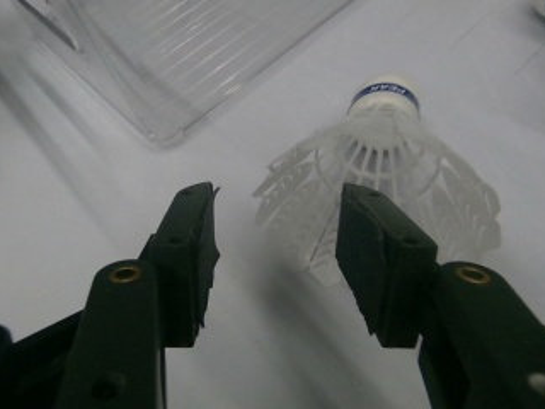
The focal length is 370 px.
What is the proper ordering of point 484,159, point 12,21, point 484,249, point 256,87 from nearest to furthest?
point 484,249, point 484,159, point 256,87, point 12,21

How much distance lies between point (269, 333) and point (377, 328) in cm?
5.2

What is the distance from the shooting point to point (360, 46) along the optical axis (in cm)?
18.4

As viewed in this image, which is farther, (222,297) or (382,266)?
(222,297)

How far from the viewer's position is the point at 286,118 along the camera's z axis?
6.56 inches

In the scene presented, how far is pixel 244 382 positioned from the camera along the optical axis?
4.52 inches

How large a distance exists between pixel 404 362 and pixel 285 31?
0.165 m

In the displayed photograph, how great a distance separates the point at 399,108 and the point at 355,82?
0.162ft

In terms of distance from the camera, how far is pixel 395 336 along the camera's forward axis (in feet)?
0.250

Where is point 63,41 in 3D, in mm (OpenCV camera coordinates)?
(-127, -99, 216)

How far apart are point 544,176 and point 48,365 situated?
0.160 meters

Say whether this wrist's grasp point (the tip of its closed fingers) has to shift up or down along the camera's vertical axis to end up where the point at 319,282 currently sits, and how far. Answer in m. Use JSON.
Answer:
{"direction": "down", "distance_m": 0.020}

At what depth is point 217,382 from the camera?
116mm

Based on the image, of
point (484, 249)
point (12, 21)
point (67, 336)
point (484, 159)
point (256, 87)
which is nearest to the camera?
point (67, 336)

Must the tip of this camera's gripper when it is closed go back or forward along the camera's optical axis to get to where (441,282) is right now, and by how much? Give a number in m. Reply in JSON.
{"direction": "back", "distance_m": 0.043}

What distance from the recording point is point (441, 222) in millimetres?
120

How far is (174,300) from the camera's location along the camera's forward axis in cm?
7.1

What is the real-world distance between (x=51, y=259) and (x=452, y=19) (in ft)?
0.704

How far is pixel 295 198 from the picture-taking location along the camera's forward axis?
0.138 m

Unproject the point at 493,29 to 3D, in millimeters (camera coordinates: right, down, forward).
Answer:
(103, -82, 180)

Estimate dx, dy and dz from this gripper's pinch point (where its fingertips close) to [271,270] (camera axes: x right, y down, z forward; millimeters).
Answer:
(-2, 17, 19)

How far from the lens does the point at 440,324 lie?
0.220ft

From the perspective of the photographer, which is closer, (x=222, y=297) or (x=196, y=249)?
(x=196, y=249)

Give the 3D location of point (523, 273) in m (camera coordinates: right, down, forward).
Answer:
(0.080, 0.022, 0.122)

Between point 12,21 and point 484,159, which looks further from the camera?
point 12,21

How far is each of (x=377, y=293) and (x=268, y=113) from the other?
113 millimetres

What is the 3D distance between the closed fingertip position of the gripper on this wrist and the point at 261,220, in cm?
3.0
